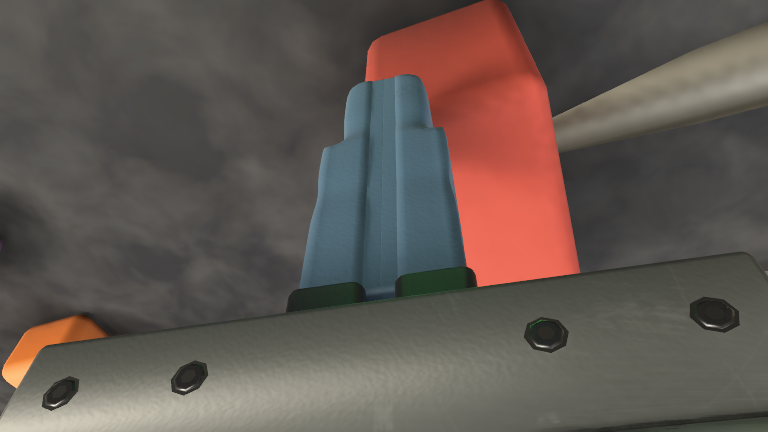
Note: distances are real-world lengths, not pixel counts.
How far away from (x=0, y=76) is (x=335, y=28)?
15.3 cm

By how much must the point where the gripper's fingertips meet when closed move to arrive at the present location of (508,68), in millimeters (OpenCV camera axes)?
(35, -19, 13)

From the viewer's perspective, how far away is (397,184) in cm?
10.5

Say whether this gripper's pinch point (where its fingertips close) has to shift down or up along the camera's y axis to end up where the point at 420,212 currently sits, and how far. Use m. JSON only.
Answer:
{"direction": "down", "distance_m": 0.025}

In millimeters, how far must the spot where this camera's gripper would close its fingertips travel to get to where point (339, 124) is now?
108

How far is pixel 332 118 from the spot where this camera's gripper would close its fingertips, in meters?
0.107

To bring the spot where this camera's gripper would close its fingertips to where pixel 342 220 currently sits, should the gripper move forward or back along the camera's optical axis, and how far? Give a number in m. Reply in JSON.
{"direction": "back", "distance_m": 0.052}

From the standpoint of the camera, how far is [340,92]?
0.245 m

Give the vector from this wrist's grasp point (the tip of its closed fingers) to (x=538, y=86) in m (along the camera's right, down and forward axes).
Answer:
(0.043, -0.012, 0.008)

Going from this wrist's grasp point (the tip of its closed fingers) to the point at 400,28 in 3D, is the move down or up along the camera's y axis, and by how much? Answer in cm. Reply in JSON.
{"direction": "up", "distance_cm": 5.2}

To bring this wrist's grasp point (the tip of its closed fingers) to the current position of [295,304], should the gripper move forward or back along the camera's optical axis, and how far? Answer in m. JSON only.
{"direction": "back", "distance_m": 0.067}

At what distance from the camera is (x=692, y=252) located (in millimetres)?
306

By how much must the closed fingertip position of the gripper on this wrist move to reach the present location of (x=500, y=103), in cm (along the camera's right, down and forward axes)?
(3.2, -0.7, 0.9)

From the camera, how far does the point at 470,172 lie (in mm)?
175

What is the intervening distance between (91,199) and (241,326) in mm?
255

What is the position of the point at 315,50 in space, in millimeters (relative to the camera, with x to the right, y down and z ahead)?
(-29, -71, 232)

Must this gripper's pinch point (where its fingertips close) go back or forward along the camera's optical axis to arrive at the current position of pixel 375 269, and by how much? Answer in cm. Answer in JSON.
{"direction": "back", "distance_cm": 6.2}

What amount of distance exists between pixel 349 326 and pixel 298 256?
24.8cm

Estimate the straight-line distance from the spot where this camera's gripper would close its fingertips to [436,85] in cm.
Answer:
2.9

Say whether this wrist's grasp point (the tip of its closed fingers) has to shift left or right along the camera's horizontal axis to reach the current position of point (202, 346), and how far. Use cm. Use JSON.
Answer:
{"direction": "left", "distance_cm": 2.6}
